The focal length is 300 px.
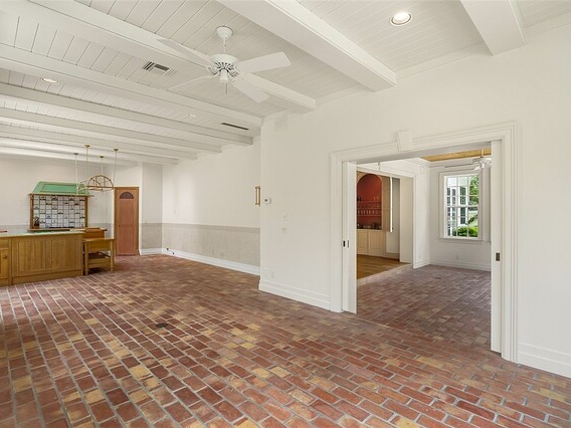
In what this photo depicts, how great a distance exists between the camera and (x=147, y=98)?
4.18 metres

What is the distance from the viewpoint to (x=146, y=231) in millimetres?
10088

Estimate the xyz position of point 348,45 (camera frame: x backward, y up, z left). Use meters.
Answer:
(-2.89, 1.61, -0.60)

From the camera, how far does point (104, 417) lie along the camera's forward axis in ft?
6.90

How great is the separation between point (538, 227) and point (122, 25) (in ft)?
13.5

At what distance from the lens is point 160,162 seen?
9.40 metres

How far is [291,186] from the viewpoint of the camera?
496 centimetres

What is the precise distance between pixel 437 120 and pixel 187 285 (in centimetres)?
500

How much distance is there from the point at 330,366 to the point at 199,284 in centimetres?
379

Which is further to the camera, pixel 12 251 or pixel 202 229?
pixel 202 229

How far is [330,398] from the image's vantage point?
229cm

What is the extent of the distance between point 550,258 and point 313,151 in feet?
10.1

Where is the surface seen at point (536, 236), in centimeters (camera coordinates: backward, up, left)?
(-271, -21, -229)

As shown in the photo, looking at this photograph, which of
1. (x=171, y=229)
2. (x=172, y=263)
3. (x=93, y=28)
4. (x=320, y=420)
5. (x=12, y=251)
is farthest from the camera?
(x=171, y=229)

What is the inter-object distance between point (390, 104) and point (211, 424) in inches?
145

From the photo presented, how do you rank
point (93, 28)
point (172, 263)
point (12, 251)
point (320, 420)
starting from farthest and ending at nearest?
1. point (172, 263)
2. point (12, 251)
3. point (93, 28)
4. point (320, 420)

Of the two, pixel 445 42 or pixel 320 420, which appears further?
pixel 445 42

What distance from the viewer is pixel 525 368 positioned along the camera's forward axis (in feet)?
8.82

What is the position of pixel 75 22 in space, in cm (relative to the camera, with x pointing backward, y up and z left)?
(-249, 155, 169)

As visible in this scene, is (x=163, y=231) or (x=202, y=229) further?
(x=163, y=231)

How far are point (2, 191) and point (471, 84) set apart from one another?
37.6ft

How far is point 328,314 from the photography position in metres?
4.17

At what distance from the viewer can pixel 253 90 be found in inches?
120
